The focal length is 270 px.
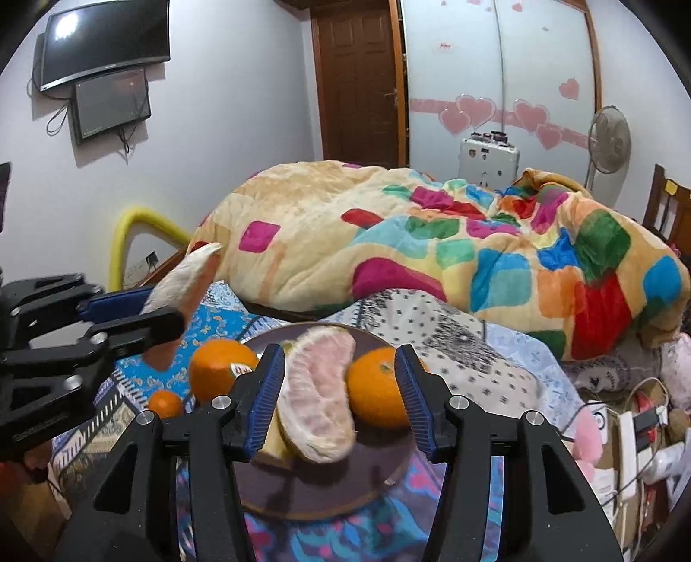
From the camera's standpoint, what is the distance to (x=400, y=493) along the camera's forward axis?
0.147 metres

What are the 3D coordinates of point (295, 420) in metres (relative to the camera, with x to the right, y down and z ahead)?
(-0.027, 0.083, 0.151)

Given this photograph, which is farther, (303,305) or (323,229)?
(323,229)

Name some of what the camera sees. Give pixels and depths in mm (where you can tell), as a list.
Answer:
- small sticker [242,369]
- round dark-brown plate [380,484]: 139 mm
- peeled pink pomelo segment [320,398]: 163 mm

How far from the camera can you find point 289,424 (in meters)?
0.150

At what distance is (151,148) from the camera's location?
3.150 ft

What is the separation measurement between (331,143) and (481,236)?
2413 mm

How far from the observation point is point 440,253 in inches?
18.40

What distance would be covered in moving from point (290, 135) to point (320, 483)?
2.493 m

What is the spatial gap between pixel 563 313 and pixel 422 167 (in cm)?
170.7

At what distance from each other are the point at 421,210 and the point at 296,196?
347 millimetres

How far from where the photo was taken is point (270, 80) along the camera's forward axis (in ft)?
5.341

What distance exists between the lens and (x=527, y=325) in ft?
1.143

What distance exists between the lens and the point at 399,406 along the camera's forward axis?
16.3cm

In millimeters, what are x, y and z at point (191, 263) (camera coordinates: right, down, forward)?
(-76, -12, 124)

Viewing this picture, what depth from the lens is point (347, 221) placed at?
1.826 ft

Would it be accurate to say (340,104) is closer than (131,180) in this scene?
No

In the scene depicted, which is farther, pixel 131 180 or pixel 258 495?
pixel 131 180
